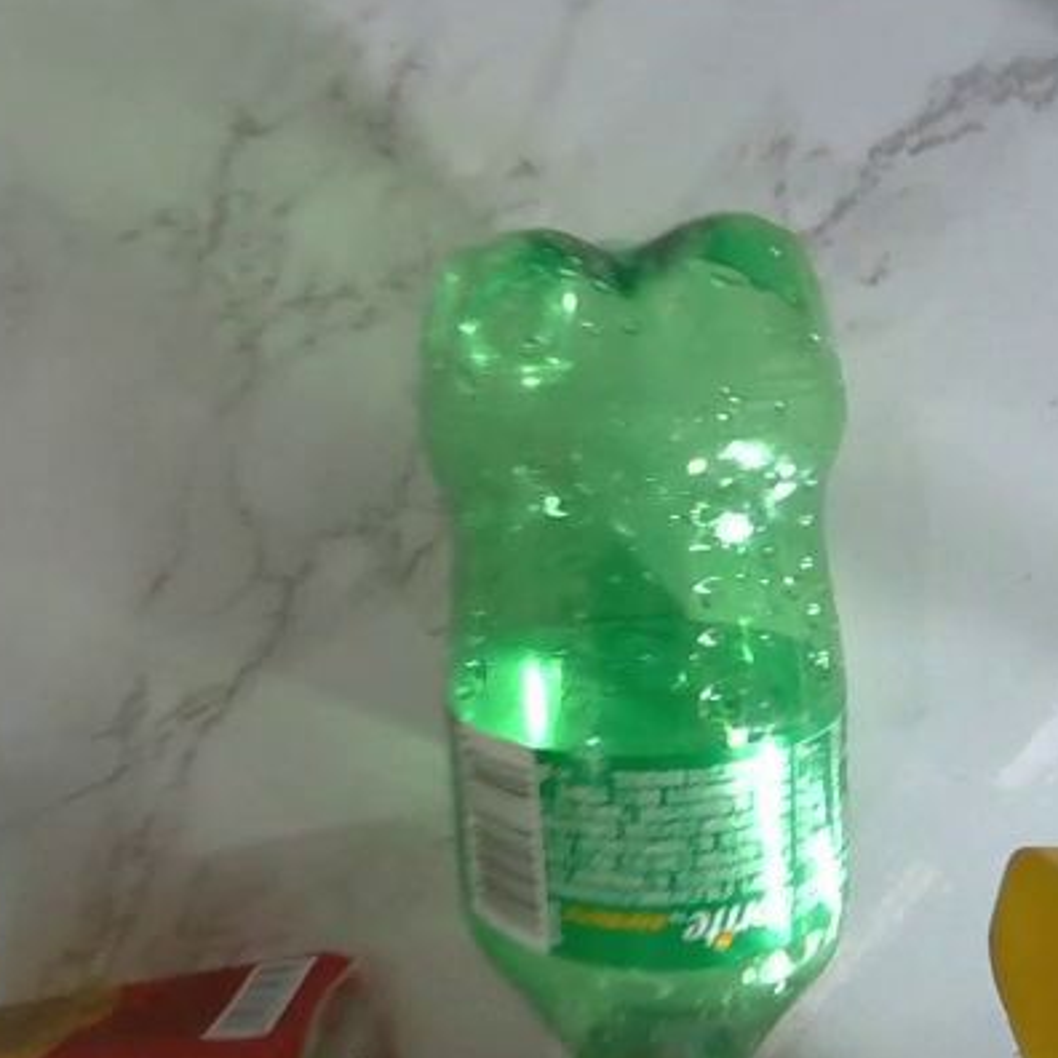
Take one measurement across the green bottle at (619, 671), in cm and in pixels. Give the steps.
True span ~ 5.5 cm
Opposite edges: (451, 672), (841, 670)
Span in pixels = sqrt((841 - 451)**2 + (672 - 670)**2) = 390 px
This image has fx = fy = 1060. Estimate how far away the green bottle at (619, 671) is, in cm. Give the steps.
Depth = focal length * true span / span in pixels = 1060 * 5.5 / 390 = 14.9 cm
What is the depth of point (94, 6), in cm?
20.7
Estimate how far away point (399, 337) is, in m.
0.200
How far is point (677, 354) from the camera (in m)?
0.136
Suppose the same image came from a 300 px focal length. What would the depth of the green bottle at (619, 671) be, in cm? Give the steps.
Depth = focal length * true span / span in pixels = 300 * 5.5 / 390 = 4.2 cm
